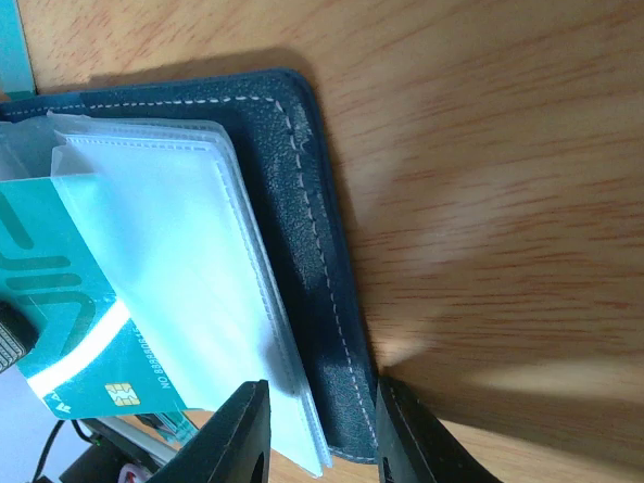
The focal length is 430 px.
Input: To get the tool pointing straight at the stitched navy cover at [266, 109], which way do I go and by how much, in cm?
Output: 0.8 cm to the left and 6.4 cm up, then it's aligned.
Input: Which way is the teal credit card at [90, 366], left or right of the gripper jaws?
Output: My answer: left.
Input: How far forward is the teal credit card at [90, 366], measured from the fingertips along where the gripper points, in cm?
Output: 2.8 cm along the approach axis.
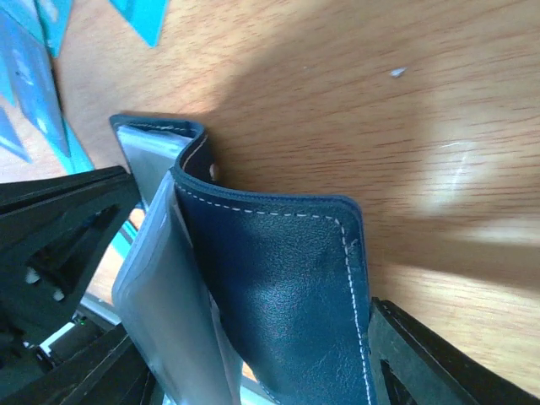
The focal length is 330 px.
Input: To get the tool pointing straight at the blue card at [145, 14], which way do I go and by how much, in cm?
Output: 4.4 cm to the left and 8.0 cm up, then it's aligned.
Input: How far forward is the blue card at [145, 14], measured from the fingertips along where the gripper points, in cm?
Output: 6.0 cm along the approach axis.
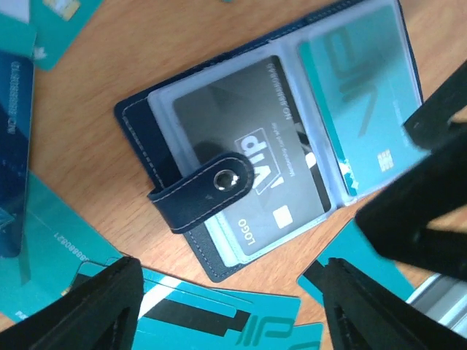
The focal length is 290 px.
Input: To get the tool pointing straight at the card holder at [141, 127], which way do I go and by how much, in cm?
Output: 4.1 cm to the left and 3.5 cm up, then it's aligned.
Input: How far forward is the teal card at [357, 65], measured from the fingertips along where the gripper points, in cm?
Output: 8.1 cm along the approach axis.
